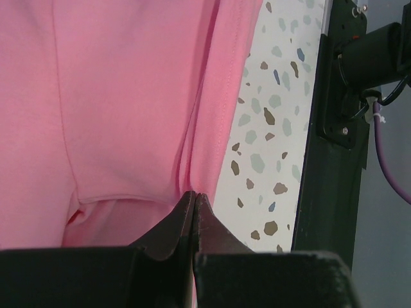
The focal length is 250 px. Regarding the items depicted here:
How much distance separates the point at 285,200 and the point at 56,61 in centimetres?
22.9

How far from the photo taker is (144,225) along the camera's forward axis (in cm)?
17.4

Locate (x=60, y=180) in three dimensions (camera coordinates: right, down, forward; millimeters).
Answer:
(-89, 15, 147)

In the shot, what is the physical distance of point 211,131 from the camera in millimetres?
161

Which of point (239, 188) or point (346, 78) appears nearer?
point (239, 188)

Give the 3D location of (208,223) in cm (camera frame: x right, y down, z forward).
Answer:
(0.0, 2.6, 9.6)

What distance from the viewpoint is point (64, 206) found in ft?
0.483

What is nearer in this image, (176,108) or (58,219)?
(58,219)

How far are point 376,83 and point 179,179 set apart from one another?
259 millimetres

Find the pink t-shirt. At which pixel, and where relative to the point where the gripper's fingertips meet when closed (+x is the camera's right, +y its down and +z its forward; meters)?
(128, 102), offset (-0.044, -0.059, 0.014)

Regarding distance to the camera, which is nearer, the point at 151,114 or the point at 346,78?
the point at 151,114

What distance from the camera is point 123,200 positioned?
0.169 metres

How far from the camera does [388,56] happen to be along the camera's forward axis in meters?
0.257

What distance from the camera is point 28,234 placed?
135 millimetres

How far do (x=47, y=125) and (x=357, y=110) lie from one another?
333mm

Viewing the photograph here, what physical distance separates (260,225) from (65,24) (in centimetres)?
21.9

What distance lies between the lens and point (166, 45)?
0.564 ft

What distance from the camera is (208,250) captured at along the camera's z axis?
7.1 centimetres
